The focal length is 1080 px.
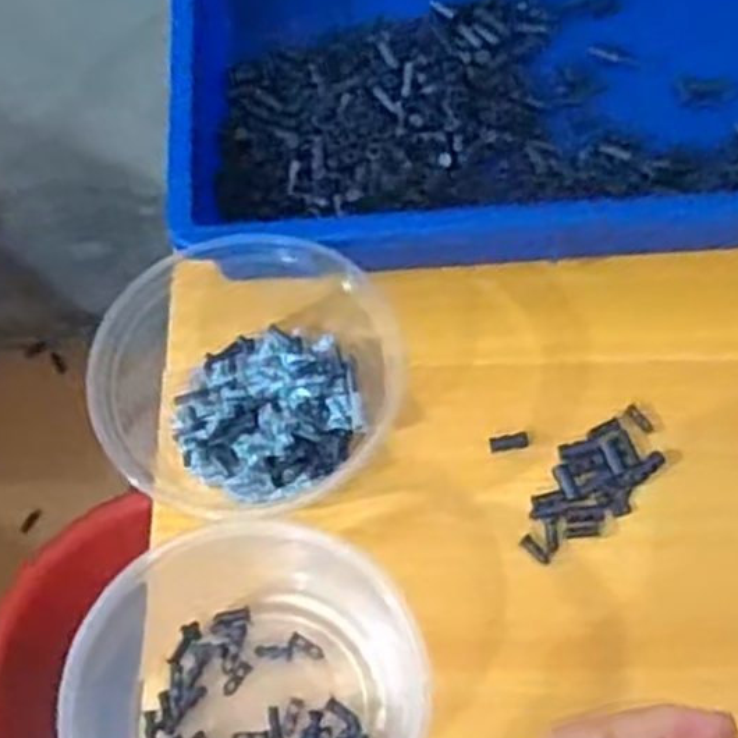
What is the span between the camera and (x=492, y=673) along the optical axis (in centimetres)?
47.4

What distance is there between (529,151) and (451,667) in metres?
0.273

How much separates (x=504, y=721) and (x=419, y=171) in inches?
10.99

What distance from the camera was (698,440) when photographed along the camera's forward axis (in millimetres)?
510

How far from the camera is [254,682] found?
0.476m

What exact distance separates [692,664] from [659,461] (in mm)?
97

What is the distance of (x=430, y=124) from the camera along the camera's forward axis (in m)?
0.581

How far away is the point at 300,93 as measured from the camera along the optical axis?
597 mm

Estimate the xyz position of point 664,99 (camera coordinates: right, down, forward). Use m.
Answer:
(0.161, -0.144, 0.589)

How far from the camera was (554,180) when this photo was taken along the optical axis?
566 mm

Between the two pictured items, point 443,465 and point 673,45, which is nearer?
point 443,465

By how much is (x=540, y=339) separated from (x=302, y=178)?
0.146 meters

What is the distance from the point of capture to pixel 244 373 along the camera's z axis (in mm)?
535

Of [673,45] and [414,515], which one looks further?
[673,45]

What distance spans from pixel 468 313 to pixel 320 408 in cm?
8.9

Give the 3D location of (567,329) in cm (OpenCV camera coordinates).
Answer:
(10.1, -1.9, 53.9)

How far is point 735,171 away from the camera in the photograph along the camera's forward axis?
556 mm

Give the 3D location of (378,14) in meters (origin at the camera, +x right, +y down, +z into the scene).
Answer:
(0.007, -0.201, 0.643)

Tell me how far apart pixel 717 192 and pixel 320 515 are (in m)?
0.254

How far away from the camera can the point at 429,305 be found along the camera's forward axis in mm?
544
